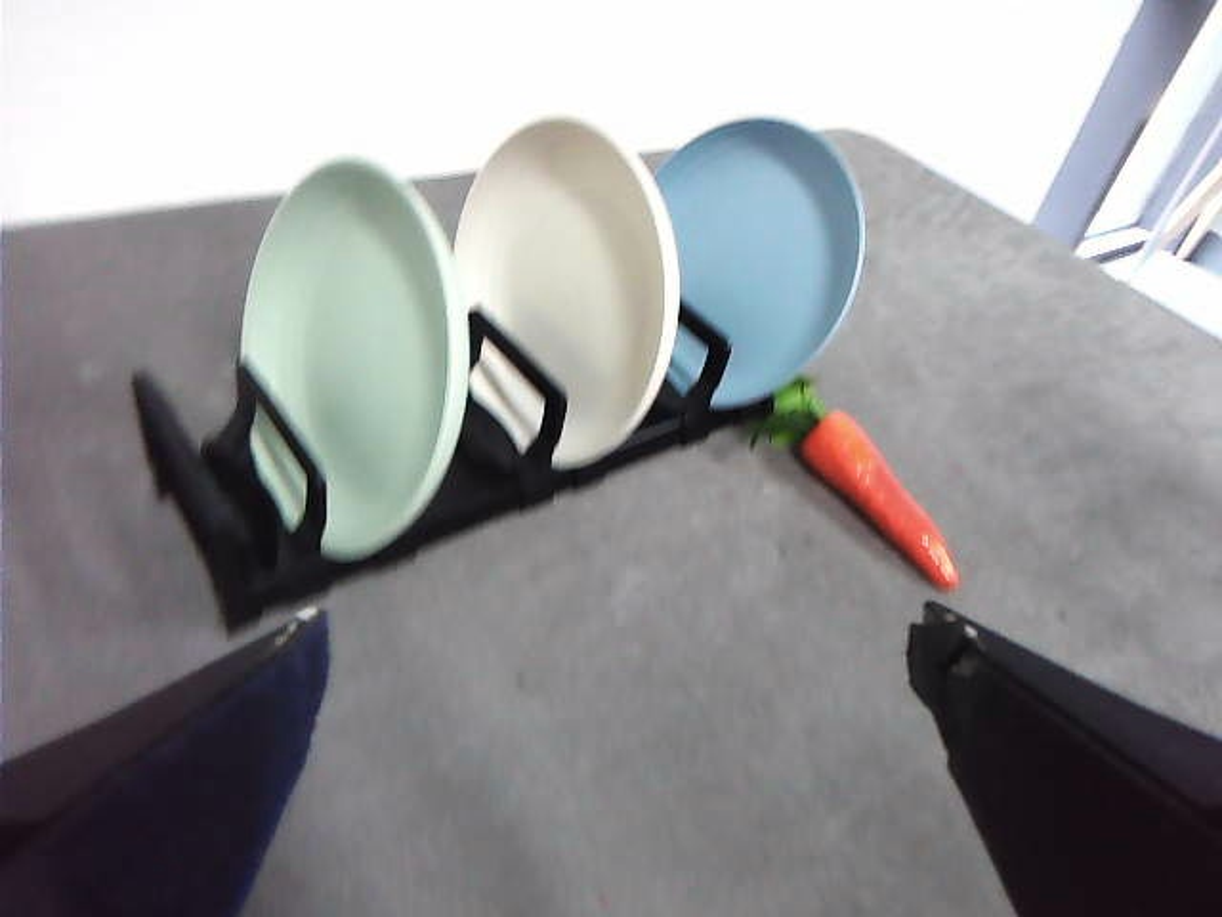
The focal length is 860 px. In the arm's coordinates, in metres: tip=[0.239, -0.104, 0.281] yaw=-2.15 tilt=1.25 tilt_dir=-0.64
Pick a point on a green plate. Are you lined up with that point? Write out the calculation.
Green plate: pixel (354, 352)
Going straight down, the gripper lands: below the image
Gap right in the image: about -0.124 m
Gap up in the image: about 0.328 m
Image right, in the arm's axes = (cos(yaw), sin(yaw)) = (cos(-2.15), sin(-2.15)) = (-0.547, -0.837)
Image up, in the arm's axes = (-sin(yaw), cos(yaw)) = (0.837, -0.547)
Move = gap right * image right + gap up * image up = -0.124 * (-0.547, -0.837) + 0.328 * (0.837, -0.547) = (0.342, -0.076) m
Goal = tip + move = (0.239, -0.104) + (0.342, -0.076) = (0.581, -0.180) m
Length of the move = sqrt(0.342^2 + (-0.076)^2) = 0.350 m
Lined up (within 0.02 m)? 0.350 >= 0.02, so no
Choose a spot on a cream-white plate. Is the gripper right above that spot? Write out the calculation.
Cream-white plate: pixel (569, 287)
Going straight down, the gripper lands: below the image
Gap right in the image: about -0.008 m
Gap up in the image: about 0.400 m
Image right, in the arm's axes = (cos(yaw), sin(yaw)) = (cos(-2.15), sin(-2.15)) = (-0.547, -0.837)
Image up, in the arm's axes = (-sin(yaw), cos(yaw)) = (0.837, -0.547)
Move = gap right * image right + gap up * image up = -0.008 * (-0.547, -0.837) + 0.400 * (0.837, -0.547) = (0.339, -0.212) m
Goal = tip + move = (0.239, -0.104) + (0.339, -0.212) = (0.578, -0.316) m
Length of the move = sqrt(0.339^2 + (-0.212)^2) = 0.400 m
Lined up (within 0.02 m)? 0.400 >= 0.02, so no
